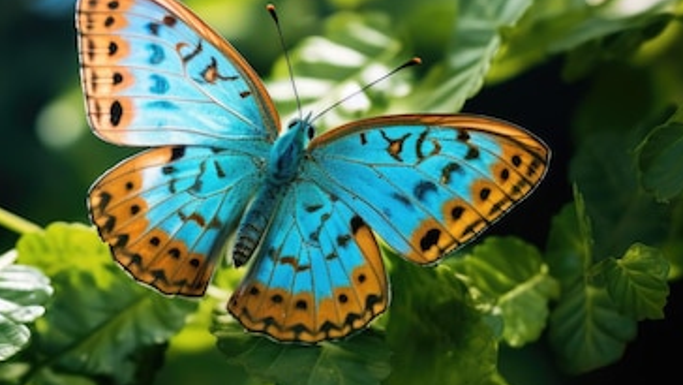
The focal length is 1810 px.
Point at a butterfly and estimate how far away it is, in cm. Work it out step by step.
Position in the image: (271, 173)
Edges: (87, 102), (462, 245)
Size in the image = sqrt((462 - 87)**2 + (245 - 102)**2) = 401 px
True size ~ 4.9 cm
Distance = focal length * true size / size in the image = 1810 * 4.9 / 401 = 22.1 cm
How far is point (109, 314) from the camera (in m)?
0.216
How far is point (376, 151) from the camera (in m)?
0.221
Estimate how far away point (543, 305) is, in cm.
21.3
